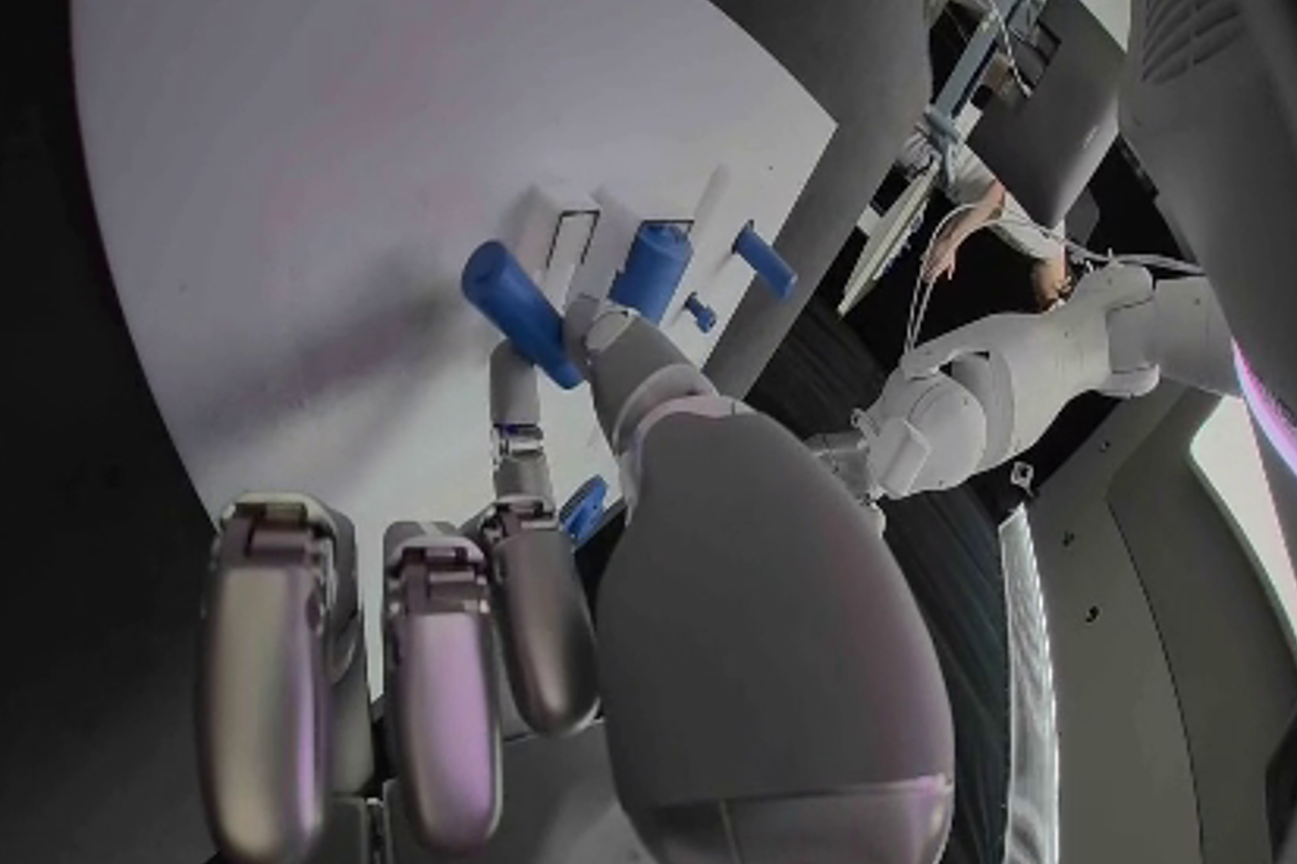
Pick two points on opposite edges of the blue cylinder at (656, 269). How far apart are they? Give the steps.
Actual span ~ 2.2 cm
Edges: (629, 256), (680, 281)
Apparent span = sqrt((680 - 629)**2 + (281 - 256)**2) = 57 px
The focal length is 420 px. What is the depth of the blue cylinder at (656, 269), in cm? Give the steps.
Depth = focal length * actual span / apparent span = 420 * 2.2 / 57 = 16.2 cm
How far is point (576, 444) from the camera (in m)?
0.286
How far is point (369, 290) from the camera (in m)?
0.103
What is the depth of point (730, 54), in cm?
13.6
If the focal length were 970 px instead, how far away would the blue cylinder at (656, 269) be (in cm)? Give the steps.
Depth = focal length * actual span / apparent span = 970 * 2.2 / 57 = 37.4 cm
